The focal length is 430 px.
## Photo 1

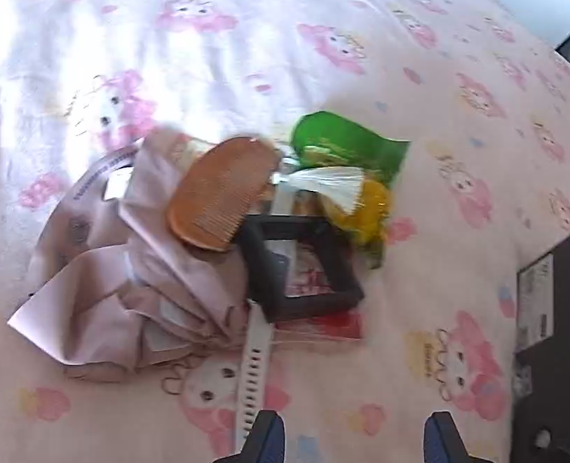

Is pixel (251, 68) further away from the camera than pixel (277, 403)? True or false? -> True.
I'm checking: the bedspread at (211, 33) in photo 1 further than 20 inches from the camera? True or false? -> False.
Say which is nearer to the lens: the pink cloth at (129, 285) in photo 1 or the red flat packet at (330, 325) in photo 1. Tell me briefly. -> The pink cloth, it seems.
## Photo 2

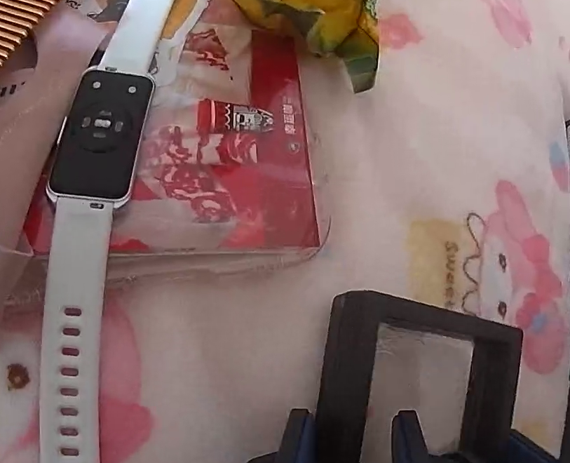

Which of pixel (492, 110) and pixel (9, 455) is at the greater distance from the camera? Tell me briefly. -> Looks like pixel (492, 110).
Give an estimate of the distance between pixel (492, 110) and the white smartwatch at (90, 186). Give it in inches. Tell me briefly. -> Straight line: 7 inches.
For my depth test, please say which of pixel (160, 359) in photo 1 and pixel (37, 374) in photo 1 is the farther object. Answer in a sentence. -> My answer is pixel (160, 359) in photo 1.
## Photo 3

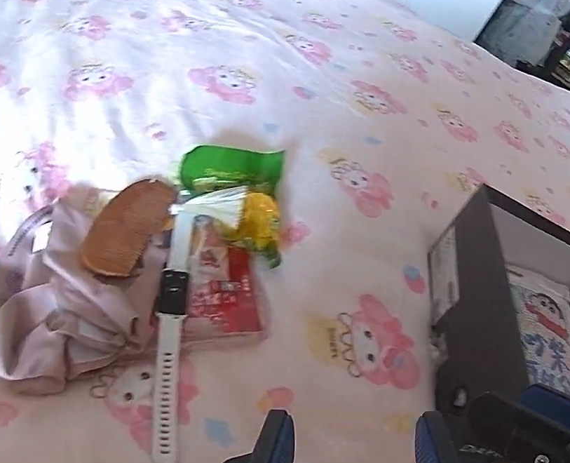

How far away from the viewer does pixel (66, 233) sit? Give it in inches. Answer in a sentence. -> Its depth is about 12 inches.
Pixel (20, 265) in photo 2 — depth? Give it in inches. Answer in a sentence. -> Its depth is about 3 inches.
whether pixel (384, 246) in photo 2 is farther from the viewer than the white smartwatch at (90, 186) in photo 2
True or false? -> True.
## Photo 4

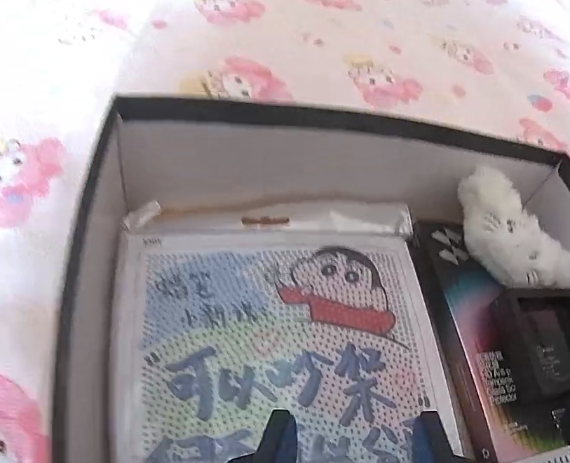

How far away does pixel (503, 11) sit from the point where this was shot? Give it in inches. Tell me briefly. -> Around 26 inches.
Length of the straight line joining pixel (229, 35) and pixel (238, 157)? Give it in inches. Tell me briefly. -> roughly 10 inches
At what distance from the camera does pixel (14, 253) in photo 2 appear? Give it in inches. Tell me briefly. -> About 3 inches.
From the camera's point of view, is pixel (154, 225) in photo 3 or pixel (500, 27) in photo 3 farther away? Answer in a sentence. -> It's pixel (500, 27) in photo 3.
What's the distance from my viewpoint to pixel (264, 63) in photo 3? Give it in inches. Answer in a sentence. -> It's roughly 22 inches from the lens.
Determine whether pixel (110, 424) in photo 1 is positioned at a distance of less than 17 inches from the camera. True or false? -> True.
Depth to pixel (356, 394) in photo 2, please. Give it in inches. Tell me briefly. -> 4 inches from the camera.
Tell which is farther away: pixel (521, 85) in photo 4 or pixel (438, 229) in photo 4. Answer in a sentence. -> Pixel (521, 85) in photo 4 is more distant.
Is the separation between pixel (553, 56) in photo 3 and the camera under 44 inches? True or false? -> False.
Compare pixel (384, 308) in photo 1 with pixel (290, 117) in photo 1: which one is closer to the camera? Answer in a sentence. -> Pixel (384, 308) in photo 1 is nearer.
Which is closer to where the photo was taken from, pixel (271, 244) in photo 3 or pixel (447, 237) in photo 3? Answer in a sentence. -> The closer one is pixel (271, 244) in photo 3.
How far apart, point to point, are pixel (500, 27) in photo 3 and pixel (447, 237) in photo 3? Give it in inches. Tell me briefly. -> Just about 68 inches.
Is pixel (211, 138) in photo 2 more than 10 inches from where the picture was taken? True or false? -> False.
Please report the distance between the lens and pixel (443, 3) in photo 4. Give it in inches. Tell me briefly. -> Maybe 25 inches.
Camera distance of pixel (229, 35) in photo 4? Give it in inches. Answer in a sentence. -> I'd estimate 17 inches.
